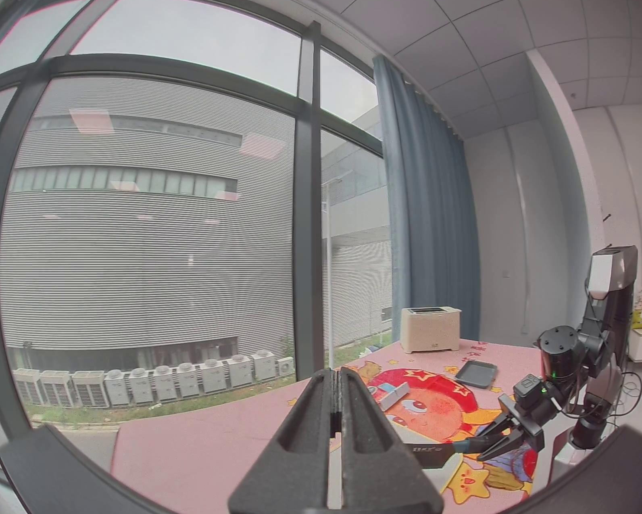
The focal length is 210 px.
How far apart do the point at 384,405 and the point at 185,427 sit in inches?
17.50

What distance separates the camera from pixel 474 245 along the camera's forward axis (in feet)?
7.40

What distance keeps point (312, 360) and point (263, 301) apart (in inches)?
14.20

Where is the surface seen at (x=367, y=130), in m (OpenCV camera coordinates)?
(0.351, -0.985, 1.464)

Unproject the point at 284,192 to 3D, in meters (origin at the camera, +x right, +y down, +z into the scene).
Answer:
(-0.192, -0.337, 1.065)

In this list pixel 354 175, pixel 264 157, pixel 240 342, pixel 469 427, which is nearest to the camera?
pixel 469 427

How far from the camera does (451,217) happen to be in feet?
5.88

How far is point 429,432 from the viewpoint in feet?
1.01

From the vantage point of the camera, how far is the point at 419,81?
1.62 m

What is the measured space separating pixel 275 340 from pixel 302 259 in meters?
0.43

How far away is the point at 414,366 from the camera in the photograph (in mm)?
620

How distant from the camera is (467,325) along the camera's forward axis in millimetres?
2001

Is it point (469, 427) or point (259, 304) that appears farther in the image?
point (259, 304)

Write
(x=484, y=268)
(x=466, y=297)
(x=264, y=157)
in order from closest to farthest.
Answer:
(x=264, y=157) < (x=466, y=297) < (x=484, y=268)

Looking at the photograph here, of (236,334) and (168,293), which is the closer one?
(168,293)

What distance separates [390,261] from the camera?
142.0 cm

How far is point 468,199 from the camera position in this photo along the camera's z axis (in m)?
2.25

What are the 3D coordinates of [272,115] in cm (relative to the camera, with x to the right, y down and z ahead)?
(-27.4, -78.1, 102.7)

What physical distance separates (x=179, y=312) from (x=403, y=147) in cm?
161.0

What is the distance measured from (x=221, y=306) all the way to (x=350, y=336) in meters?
0.77

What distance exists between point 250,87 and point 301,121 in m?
0.34

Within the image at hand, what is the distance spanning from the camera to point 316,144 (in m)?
1.01

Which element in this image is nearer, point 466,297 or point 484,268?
point 466,297
